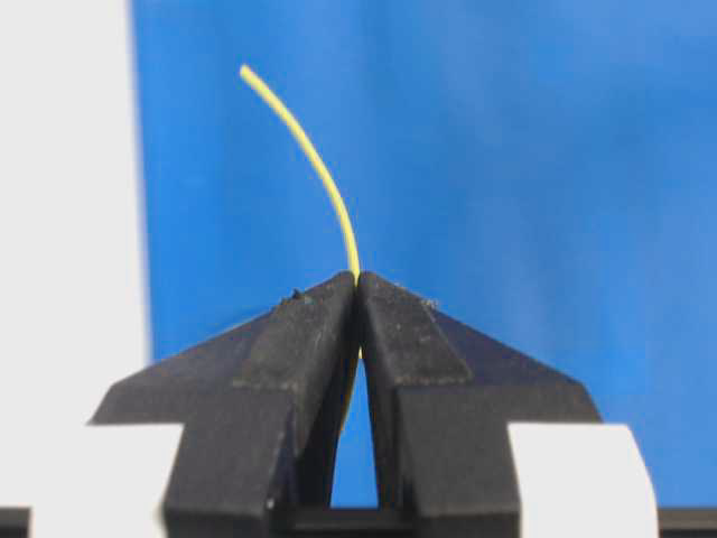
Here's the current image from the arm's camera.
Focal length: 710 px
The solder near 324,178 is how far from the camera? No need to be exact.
26 cm

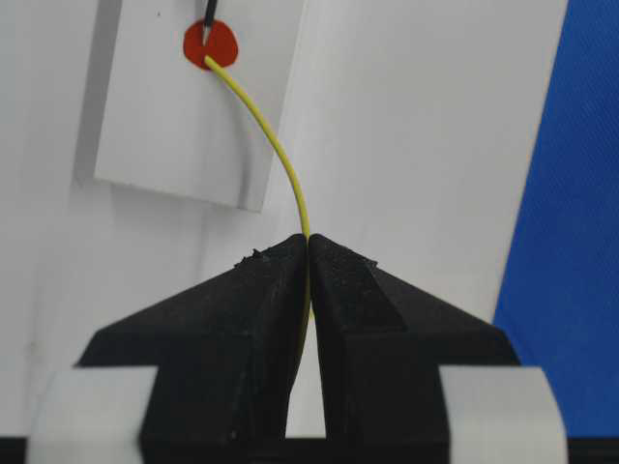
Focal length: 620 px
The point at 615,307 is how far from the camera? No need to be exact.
23 cm

